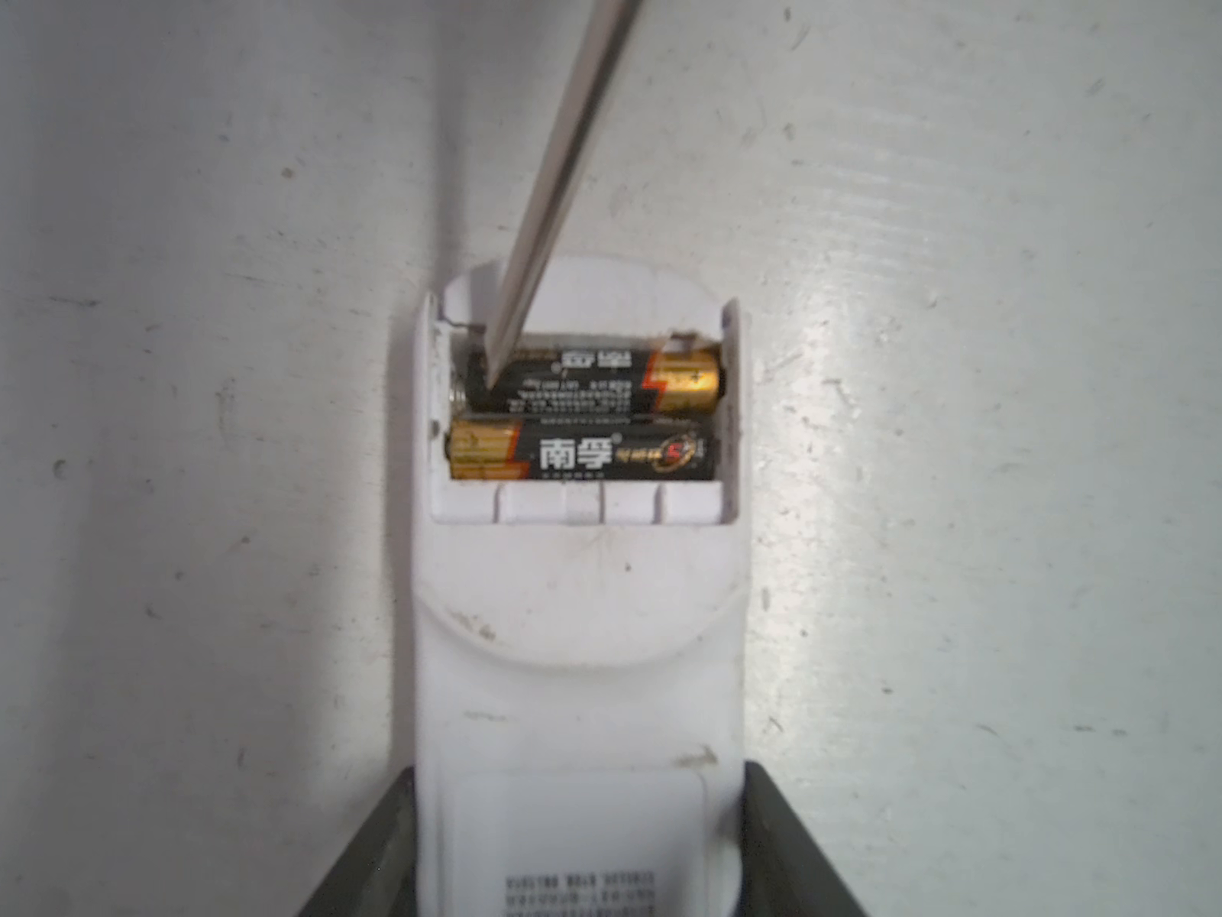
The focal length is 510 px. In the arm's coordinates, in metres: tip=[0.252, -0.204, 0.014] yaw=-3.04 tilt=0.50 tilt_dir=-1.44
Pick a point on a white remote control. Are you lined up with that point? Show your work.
White remote control: pixel (580, 636)
Where the gripper would land: (562, 801)
Gap right in the image ≈ 0.004 m
Gap up in the image ≈ 0.031 m
Image right, in the arm's axes = (cos(yaw), sin(yaw)) = (cos(-3.04), sin(-3.04)) = (-0.995, -0.101)
Image up, in the arm's axes = (-sin(yaw), cos(yaw)) = (0.101, -0.995)
Move = gap right * image right + gap up * image up = 0.004 * (-0.995, -0.101) + 0.031 * (0.101, -0.995) = (-0.001, -0.031) m
New position = tip + move = (0.252, -0.204) + (-0.001, -0.031) = (0.251, -0.235) m
Distance to move = sqrt((-0.001)^2 + (-0.031)^2) = 0.031 m
Lined up (within 0.02 m)? 0.031 >= 0.02, so no
